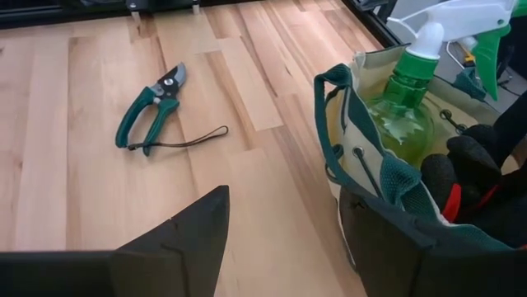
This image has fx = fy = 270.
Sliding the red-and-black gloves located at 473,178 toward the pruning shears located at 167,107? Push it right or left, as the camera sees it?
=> Left
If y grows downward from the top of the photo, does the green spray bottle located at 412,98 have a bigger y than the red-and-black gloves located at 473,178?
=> No
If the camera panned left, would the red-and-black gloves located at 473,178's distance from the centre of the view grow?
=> Yes
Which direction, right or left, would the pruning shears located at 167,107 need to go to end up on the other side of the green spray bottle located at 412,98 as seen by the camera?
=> Right
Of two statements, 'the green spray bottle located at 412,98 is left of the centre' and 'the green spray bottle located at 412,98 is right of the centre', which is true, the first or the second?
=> The second
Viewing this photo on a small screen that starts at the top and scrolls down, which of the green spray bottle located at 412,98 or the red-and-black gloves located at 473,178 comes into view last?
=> The red-and-black gloves
